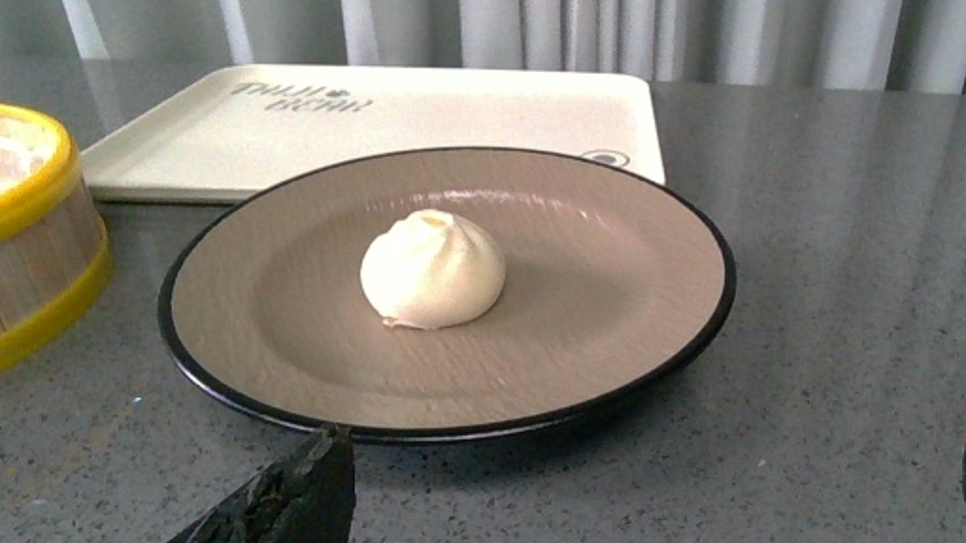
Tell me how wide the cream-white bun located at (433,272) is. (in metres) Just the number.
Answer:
0.06
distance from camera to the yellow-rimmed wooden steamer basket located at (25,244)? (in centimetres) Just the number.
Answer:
31
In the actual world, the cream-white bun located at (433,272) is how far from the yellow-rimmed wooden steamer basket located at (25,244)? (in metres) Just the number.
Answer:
0.18
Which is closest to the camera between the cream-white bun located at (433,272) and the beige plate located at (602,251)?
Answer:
cream-white bun
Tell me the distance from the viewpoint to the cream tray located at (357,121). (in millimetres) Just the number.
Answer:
583
